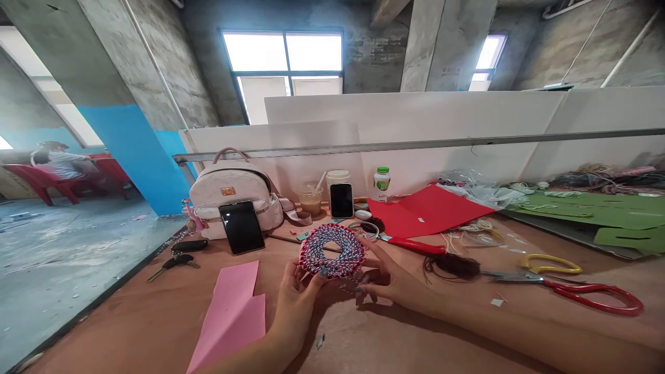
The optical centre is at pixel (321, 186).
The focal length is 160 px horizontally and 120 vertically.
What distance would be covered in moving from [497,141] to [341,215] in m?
0.736

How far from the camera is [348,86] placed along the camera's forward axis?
10.635ft

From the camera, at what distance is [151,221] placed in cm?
238.2

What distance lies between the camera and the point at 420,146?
0.624m

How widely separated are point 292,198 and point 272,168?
179mm

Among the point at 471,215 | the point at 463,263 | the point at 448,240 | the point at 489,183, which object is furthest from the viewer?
the point at 489,183

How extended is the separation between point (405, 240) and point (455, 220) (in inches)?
8.28

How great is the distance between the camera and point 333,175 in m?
0.555

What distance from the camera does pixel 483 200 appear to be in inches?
21.70

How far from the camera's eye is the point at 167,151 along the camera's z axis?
5.908 ft

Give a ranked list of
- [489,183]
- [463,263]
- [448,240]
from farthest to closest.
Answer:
[489,183]
[448,240]
[463,263]

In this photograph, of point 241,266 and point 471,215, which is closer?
point 241,266

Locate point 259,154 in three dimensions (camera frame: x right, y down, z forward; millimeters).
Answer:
(-210, -144, 552)

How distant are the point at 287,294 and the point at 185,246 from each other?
375 millimetres

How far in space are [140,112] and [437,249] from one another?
2361 millimetres

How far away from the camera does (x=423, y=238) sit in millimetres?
450

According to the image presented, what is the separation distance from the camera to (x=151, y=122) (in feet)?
5.080

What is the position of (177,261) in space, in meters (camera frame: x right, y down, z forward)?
(-0.350, 0.243, 0.399)

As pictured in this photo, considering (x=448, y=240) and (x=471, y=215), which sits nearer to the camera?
(x=448, y=240)

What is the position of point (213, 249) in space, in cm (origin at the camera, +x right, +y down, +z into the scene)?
(-28.8, 22.1, 43.7)

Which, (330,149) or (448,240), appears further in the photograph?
(330,149)

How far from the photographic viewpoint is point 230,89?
9.297 ft

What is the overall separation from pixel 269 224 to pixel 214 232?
136 mm
